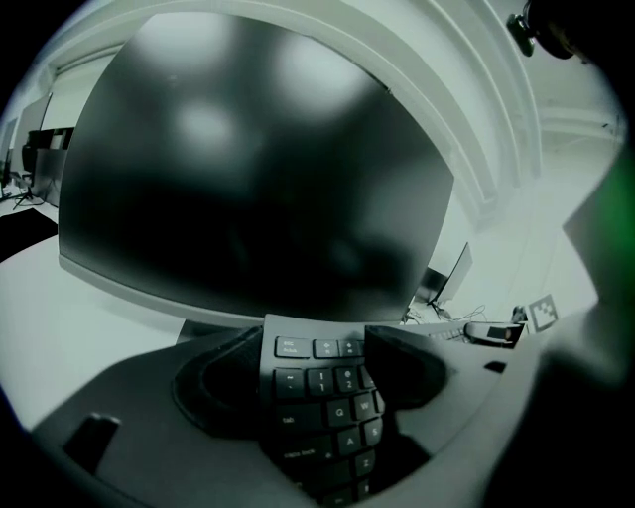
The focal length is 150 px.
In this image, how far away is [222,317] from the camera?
131 mm

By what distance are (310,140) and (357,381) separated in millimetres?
185

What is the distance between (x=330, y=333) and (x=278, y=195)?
116 mm

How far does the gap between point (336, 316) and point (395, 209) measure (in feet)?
0.515

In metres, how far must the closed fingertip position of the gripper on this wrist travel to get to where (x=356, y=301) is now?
0.096

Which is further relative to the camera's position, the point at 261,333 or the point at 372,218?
the point at 372,218

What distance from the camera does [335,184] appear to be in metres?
0.135

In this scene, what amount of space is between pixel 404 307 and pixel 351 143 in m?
0.279

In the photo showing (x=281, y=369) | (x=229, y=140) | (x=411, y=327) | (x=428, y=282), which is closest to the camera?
(x=281, y=369)

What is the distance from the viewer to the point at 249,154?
0.331ft

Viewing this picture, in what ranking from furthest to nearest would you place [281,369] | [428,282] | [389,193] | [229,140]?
[428,282] > [389,193] > [229,140] > [281,369]

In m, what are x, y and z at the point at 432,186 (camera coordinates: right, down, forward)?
(0.179, -0.107, 0.191)

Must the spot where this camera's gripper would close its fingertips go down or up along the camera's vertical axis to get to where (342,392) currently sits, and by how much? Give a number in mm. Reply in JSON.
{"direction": "down", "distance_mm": 26}

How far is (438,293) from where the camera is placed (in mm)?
703

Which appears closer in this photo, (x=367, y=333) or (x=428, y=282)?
(x=367, y=333)

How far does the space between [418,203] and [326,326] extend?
0.206 meters

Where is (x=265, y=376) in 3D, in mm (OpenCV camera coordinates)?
(-29, 67, 66)

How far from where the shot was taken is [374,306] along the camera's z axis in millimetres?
214

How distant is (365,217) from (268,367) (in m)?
0.159

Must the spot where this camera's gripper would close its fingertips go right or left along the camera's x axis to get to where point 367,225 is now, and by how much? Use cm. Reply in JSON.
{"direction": "right", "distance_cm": 4.8}

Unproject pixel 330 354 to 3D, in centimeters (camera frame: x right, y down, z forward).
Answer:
(0.8, 6.4, 8.4)

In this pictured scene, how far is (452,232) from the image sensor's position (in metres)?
0.962

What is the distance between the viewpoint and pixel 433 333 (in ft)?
0.393

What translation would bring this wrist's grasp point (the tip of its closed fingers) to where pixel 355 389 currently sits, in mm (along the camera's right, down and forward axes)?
(15, 28, -40)

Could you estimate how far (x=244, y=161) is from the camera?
0.101m

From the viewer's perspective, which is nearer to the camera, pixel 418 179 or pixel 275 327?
pixel 275 327

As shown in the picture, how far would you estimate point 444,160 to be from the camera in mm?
189
